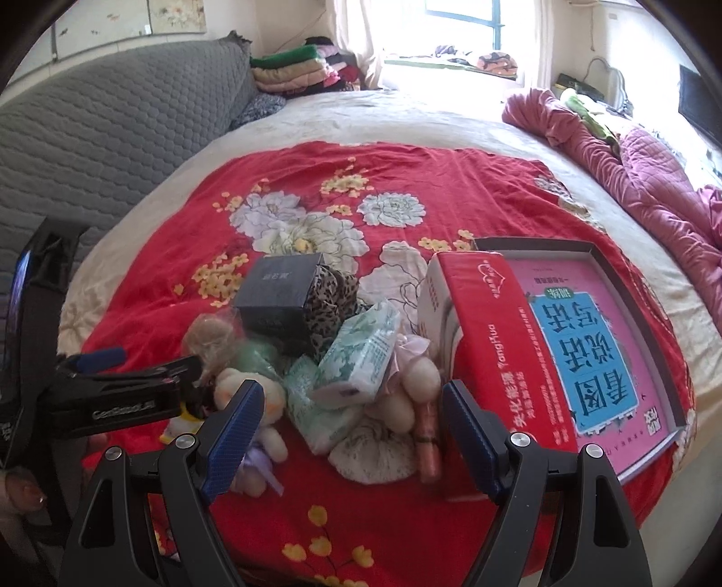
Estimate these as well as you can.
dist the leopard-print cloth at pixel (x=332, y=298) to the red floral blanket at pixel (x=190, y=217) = 395 millimetres
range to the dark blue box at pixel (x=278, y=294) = 233 millimetres
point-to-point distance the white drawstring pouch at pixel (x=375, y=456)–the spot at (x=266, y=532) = 107 millimetres
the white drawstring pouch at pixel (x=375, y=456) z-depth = 181 millimetres
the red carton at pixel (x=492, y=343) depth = 159 millimetres
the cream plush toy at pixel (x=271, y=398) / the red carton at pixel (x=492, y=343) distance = 160 millimetres
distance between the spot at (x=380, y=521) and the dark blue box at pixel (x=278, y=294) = 201 millimetres
